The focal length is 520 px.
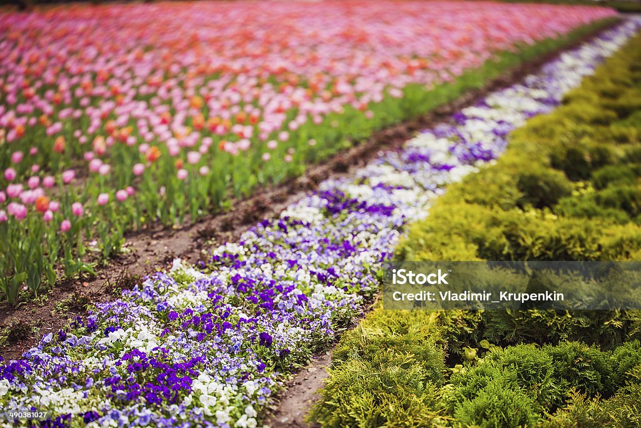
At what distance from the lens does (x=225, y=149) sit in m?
6.14

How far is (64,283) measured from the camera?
4531mm

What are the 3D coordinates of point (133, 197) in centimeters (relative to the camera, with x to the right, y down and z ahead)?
(-217, -19, 601)

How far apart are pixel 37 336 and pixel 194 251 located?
167 cm

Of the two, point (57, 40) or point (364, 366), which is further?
point (57, 40)

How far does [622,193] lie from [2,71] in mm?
8303

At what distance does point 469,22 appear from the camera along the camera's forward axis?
15.8 m

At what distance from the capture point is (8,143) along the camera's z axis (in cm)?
613

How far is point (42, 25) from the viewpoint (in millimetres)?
8617

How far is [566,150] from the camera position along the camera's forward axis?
7.43 meters

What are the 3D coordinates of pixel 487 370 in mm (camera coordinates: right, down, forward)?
(1176, 1101, 3650)

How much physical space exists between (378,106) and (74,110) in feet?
16.1

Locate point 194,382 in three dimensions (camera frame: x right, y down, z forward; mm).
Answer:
(-831, 1107, 3426)

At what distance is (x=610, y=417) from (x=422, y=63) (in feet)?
26.4

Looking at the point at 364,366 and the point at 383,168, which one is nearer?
the point at 364,366

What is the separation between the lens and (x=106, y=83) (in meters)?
8.39

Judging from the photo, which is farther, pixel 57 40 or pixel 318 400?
pixel 57 40

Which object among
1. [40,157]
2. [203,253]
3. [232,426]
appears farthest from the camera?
[40,157]

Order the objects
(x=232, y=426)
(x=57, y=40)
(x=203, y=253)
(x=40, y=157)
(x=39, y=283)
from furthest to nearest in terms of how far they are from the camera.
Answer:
(x=57, y=40), (x=40, y=157), (x=203, y=253), (x=39, y=283), (x=232, y=426)

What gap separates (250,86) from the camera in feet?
30.7

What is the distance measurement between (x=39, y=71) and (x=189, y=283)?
4.91 meters

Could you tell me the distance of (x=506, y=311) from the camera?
4.32 metres

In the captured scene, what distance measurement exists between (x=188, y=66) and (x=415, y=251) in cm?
660
